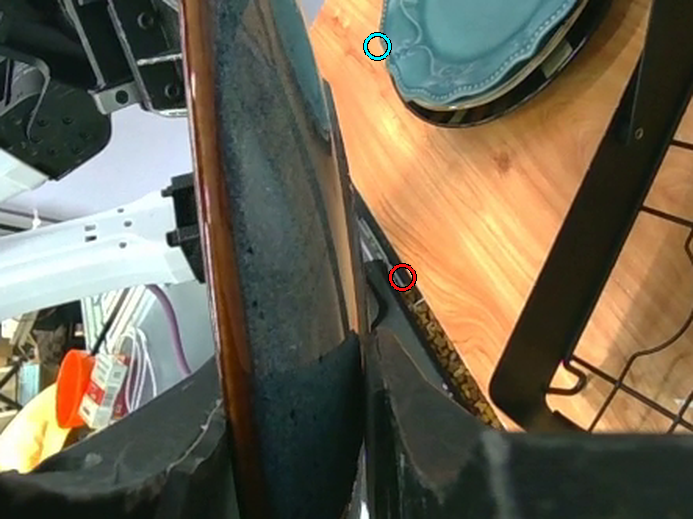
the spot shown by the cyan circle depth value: 62.2 centimeters
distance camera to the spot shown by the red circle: 54.0 centimeters
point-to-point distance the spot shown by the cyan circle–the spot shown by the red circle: 22.9 centimeters
